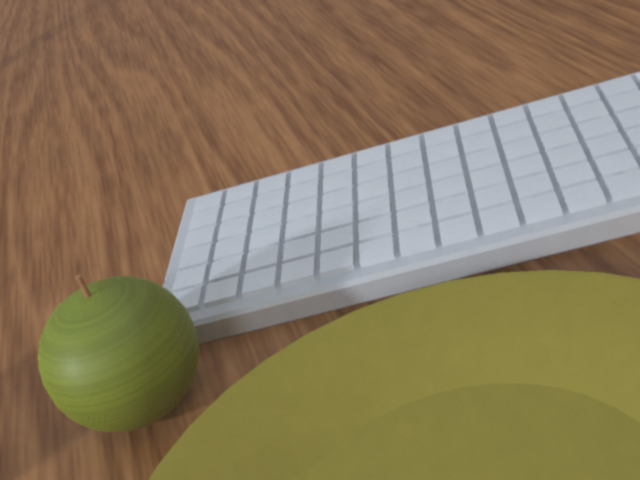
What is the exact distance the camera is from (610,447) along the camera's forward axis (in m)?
0.320

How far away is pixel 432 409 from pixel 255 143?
30.9 centimetres

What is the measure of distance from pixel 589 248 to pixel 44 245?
1.121 ft

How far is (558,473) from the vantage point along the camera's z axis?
318 millimetres

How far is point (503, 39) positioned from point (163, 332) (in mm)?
357

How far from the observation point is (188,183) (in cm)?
61.3

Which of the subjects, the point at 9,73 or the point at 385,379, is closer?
the point at 385,379

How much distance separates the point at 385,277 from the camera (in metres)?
0.432

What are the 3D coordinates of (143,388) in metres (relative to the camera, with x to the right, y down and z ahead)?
(-0.070, 0.059, 0.386)

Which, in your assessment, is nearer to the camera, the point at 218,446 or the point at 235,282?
the point at 218,446

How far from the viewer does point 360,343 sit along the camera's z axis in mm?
394

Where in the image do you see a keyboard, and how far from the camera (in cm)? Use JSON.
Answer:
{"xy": [413, 212], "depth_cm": 46.1}

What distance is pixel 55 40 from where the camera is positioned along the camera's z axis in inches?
40.41

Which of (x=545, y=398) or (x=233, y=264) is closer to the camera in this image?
(x=545, y=398)

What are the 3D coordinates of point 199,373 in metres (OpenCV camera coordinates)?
(-0.054, 0.060, 0.437)

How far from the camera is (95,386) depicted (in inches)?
15.04

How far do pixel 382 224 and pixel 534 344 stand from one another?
0.117m

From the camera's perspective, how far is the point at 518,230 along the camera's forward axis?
0.426 metres
